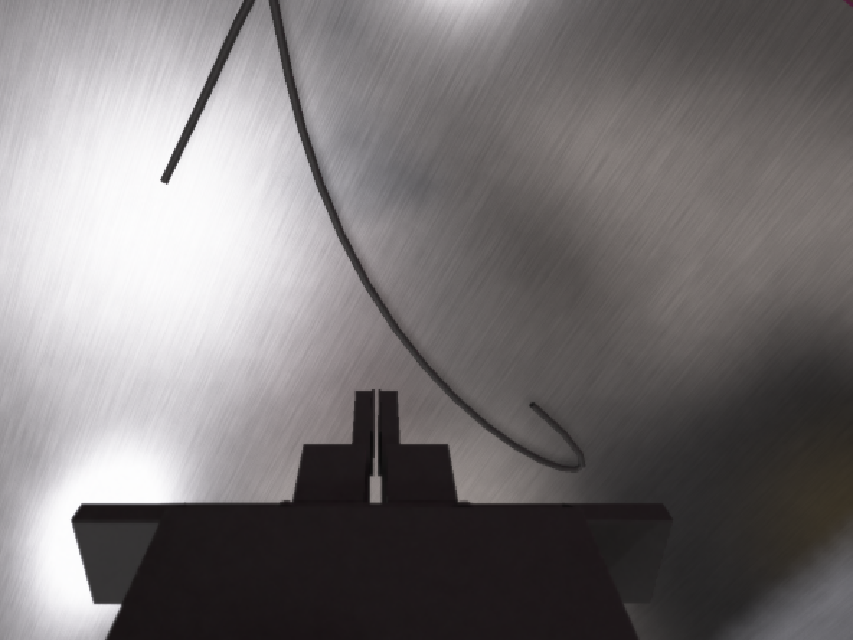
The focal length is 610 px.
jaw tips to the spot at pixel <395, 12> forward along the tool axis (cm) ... 11
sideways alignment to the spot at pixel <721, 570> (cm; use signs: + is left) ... -21
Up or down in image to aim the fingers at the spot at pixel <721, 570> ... down
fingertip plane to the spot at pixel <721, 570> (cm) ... 13
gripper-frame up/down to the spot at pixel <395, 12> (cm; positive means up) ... +11
